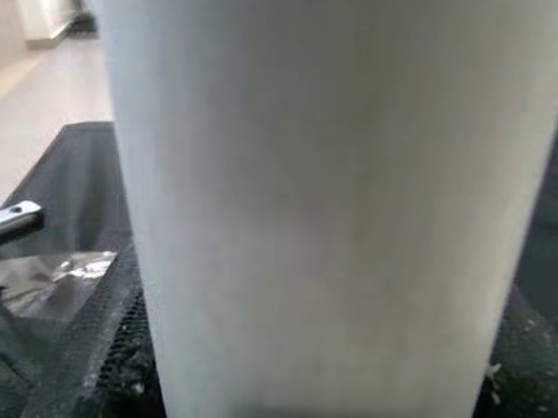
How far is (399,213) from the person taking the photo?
4.9 cm

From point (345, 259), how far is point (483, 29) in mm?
24

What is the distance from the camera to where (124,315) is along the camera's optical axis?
0.065 meters

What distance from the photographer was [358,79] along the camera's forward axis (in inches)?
1.69

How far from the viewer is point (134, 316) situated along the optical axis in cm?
6.5

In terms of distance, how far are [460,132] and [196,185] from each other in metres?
0.025

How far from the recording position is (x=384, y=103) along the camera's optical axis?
0.044 meters

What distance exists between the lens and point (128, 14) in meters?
0.045

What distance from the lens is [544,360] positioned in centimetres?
6.7

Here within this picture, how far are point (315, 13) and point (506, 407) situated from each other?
51 mm

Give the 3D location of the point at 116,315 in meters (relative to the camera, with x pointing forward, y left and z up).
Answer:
(0.065, 0.020, -0.013)

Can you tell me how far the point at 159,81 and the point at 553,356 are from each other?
5.7 cm

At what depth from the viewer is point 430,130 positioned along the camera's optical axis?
4.6 cm

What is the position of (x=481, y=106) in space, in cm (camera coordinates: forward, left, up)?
(4.7, -1.8, 0.9)

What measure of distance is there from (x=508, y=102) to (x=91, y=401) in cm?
5.2

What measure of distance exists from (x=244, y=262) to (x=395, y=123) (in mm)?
20

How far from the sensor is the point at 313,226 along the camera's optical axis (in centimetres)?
5.0

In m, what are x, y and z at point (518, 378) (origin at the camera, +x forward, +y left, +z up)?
(0.065, -0.028, -0.020)
